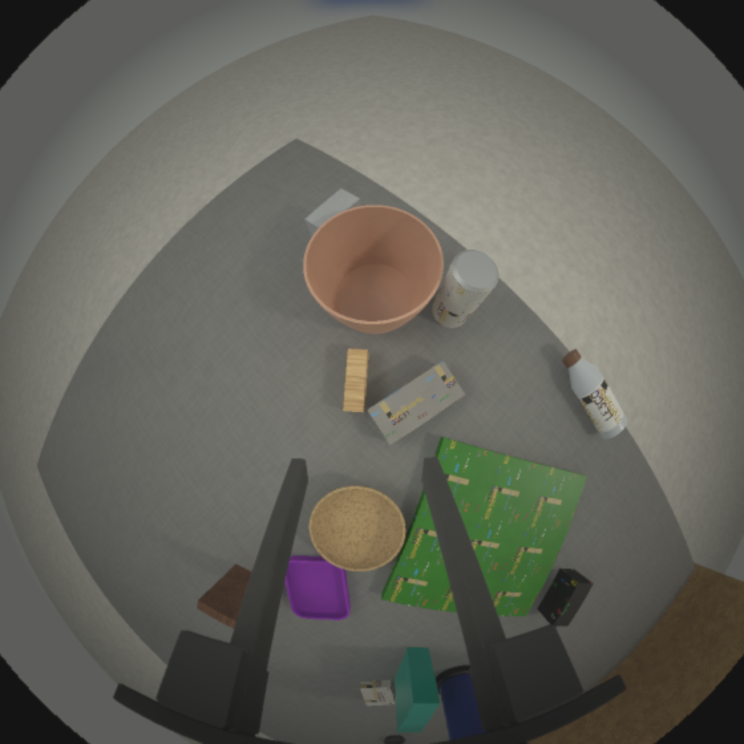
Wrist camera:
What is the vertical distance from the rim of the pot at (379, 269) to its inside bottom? approximately 11 centimetres
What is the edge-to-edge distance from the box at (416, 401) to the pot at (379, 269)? approximately 6 centimetres
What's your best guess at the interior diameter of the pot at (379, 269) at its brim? approximately 15 centimetres
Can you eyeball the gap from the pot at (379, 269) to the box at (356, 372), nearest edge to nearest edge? approximately 2 centimetres
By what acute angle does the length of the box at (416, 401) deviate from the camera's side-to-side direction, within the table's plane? approximately 33°
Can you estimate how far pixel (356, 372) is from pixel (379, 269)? approximately 17 centimetres
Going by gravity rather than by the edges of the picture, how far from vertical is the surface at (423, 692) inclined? approximately 0°
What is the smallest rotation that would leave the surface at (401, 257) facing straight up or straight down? approximately 77°
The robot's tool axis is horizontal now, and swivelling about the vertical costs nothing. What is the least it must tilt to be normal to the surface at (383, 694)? approximately 88°
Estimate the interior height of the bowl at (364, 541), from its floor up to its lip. approximately 3 centimetres
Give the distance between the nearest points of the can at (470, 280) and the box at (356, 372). approximately 11 centimetres
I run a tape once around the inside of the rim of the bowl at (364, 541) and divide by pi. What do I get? approximately 12 centimetres
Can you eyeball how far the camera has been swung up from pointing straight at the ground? approximately 9°
